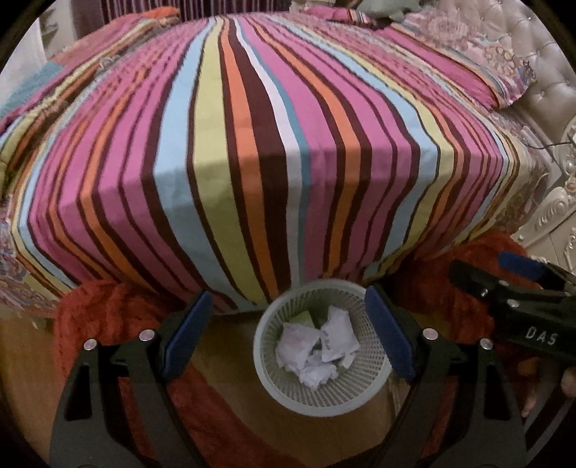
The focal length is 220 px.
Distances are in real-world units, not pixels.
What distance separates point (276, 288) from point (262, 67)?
0.341 meters

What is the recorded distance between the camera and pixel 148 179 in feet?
0.530

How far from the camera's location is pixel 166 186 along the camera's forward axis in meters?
0.168

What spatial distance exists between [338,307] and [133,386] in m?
0.441

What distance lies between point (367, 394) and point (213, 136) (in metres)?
0.434

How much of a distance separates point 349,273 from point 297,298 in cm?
10.4

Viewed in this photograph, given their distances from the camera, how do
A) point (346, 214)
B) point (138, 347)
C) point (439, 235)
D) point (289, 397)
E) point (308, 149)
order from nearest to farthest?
point (138, 347)
point (308, 149)
point (346, 214)
point (289, 397)
point (439, 235)

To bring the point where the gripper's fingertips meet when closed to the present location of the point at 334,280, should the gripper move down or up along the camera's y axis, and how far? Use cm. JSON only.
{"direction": "down", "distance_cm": 4.7}

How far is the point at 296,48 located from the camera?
0.311 meters

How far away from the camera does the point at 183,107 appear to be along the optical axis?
0.636ft

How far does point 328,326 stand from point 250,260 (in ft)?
0.764

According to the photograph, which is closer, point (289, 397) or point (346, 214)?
point (346, 214)

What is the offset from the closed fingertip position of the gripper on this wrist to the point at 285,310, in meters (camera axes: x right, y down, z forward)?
(-0.004, 0.111, 0.275)

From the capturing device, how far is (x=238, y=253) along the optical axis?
251mm

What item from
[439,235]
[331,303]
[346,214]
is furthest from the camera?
[331,303]

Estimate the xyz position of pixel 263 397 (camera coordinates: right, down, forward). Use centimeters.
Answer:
(-5.9, 39.9, 43.3)

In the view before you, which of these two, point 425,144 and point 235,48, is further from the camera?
point 235,48

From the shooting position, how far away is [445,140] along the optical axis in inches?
8.37

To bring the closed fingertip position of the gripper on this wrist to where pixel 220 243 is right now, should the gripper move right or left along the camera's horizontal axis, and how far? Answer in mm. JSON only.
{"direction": "left", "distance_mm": 72}

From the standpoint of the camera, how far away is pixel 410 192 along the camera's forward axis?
234mm

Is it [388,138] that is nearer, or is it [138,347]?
[138,347]

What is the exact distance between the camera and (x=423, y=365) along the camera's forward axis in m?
0.056

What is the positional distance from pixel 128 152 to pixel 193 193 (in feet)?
0.298

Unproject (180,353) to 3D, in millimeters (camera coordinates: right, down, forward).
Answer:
(-42, 47, 71)

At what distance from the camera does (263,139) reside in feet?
0.592

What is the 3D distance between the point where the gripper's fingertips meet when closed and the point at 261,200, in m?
0.098

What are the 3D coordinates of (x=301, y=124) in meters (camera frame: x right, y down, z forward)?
(0.013, -0.104, 0.190)
